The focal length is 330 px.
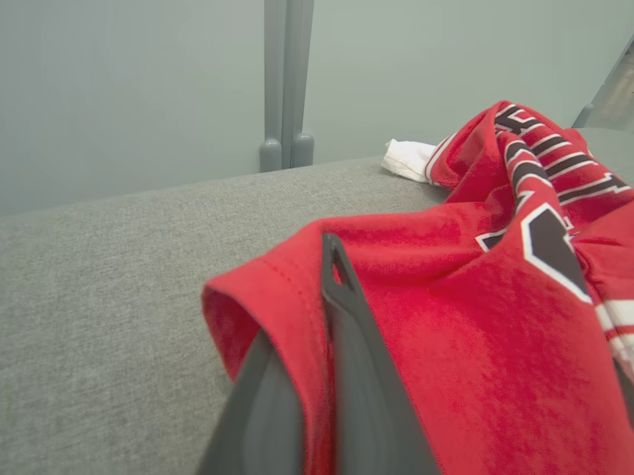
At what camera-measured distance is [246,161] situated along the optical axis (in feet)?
1.808

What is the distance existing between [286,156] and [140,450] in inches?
20.73

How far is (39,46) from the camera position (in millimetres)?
334

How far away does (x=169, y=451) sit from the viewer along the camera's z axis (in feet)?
0.357

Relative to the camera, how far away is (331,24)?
0.469 metres

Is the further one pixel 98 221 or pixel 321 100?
pixel 321 100

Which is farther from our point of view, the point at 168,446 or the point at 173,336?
the point at 173,336

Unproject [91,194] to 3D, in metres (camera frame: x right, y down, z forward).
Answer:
(-0.339, -0.065, 0.466)

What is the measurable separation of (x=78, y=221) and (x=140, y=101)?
29.2 cm

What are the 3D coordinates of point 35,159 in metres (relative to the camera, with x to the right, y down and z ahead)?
(-0.377, -0.104, 0.405)

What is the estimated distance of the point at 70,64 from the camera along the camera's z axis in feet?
1.178

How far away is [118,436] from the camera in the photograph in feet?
0.360

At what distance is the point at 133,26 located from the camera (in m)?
0.363

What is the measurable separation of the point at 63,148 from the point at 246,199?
1.156 feet

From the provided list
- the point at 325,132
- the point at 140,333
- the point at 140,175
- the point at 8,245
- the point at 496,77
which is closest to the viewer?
the point at 140,333

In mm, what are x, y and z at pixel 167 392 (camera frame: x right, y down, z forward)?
(-58, 60, 123)

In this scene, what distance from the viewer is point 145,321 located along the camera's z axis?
14.5 centimetres

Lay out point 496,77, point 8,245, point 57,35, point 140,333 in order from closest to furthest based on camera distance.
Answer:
point 140,333
point 8,245
point 57,35
point 496,77

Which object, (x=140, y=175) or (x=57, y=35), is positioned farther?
(x=140, y=175)

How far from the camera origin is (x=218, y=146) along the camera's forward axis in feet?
1.672

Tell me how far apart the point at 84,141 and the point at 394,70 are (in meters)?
0.507

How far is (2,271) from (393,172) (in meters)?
0.276

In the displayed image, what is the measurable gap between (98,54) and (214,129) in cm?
17.2
